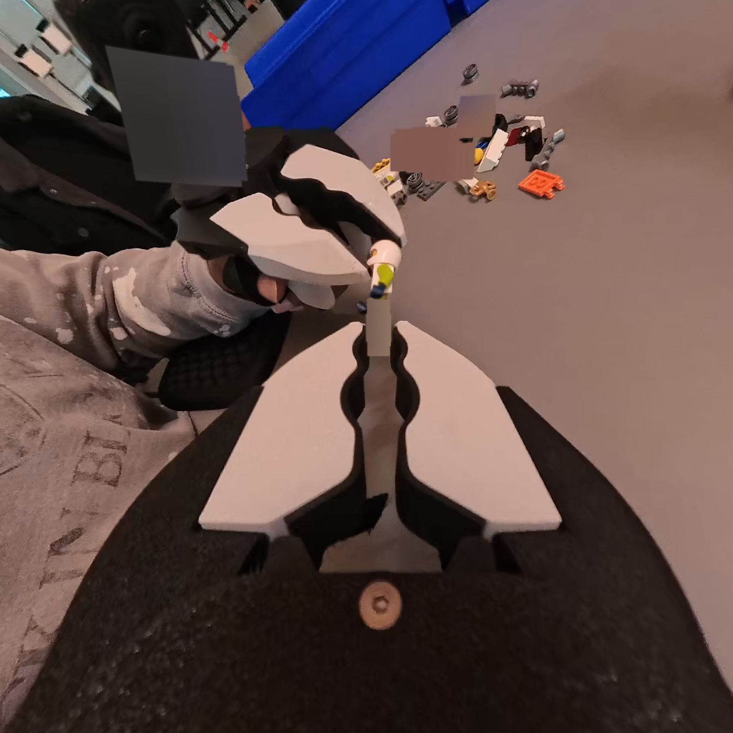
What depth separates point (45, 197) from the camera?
2.615 feet

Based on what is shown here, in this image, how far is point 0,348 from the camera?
0.891 feet

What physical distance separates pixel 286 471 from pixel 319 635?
31 mm

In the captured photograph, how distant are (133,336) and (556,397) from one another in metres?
0.379

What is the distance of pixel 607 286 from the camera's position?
187 mm

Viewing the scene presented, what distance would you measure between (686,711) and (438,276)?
0.803ft

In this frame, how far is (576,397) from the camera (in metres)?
0.173

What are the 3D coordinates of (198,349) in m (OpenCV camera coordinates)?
(-0.174, -0.020, 0.384)

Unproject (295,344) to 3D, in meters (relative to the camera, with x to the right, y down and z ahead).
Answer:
(-0.062, -0.022, 0.325)

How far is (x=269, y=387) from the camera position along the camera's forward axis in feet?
0.315

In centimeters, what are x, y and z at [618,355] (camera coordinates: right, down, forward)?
(12.2, -0.6, 17.0)

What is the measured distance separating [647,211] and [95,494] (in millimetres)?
387

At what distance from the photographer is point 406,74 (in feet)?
1.493

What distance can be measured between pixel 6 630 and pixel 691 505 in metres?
0.325

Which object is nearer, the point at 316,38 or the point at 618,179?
the point at 618,179

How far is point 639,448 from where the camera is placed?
0.150m

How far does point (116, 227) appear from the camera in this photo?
2.833ft

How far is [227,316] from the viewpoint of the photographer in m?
0.317

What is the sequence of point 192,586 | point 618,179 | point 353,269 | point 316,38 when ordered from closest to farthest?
point 192,586
point 353,269
point 618,179
point 316,38

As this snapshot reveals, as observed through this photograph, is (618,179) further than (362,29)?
No

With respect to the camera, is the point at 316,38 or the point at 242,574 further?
the point at 316,38

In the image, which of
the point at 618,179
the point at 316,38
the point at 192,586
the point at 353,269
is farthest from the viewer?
the point at 316,38

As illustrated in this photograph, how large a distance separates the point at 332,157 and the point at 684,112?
21.7cm
